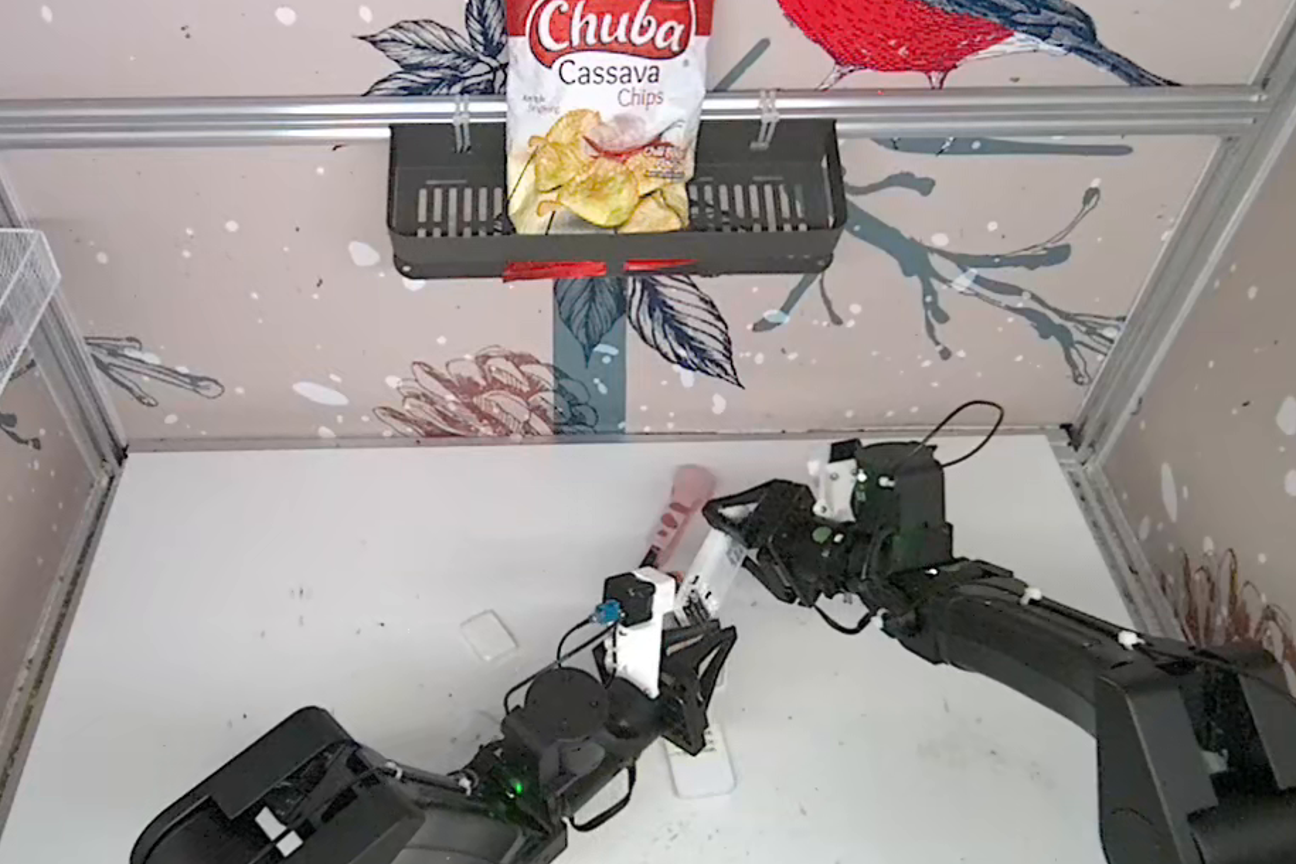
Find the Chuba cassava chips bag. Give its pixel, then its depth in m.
(609, 34), 0.839 m
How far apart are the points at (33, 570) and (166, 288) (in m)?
0.346
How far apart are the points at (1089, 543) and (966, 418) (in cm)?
52.1
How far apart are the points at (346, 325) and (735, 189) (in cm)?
44.9
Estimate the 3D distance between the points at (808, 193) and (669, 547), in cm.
38.1
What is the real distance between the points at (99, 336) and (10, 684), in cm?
39.5
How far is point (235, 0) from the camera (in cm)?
90.4
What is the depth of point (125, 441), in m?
1.269
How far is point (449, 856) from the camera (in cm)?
62.8
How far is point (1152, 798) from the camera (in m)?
0.515
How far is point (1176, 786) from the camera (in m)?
0.513
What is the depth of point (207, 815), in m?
0.521
